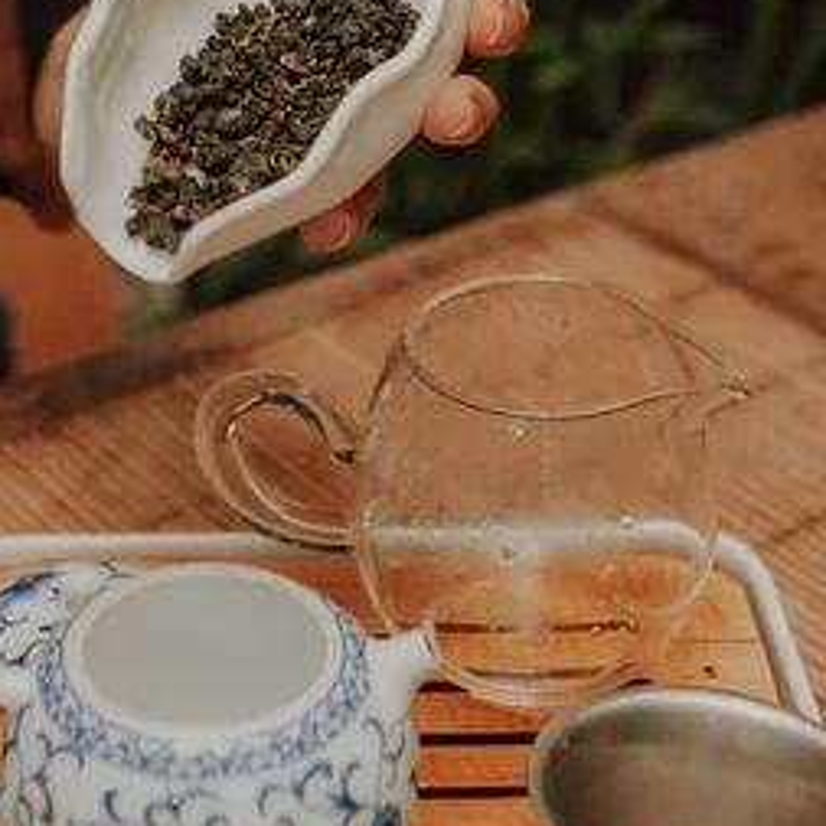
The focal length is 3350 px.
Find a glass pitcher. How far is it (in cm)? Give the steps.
Pixel: (504, 484)
Edge pixels: (197, 445), (713, 510)
Size in the image = √((713 − 197)² + (510 − 445)²) = 520 px
Real size ≈ 11.6 cm
Distance = focal length × real size ÷ size in the image = 3350 × 11.6 ÷ 520 = 74.7 cm
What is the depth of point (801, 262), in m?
0.98
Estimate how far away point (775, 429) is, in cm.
89.3
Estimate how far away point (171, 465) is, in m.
0.88
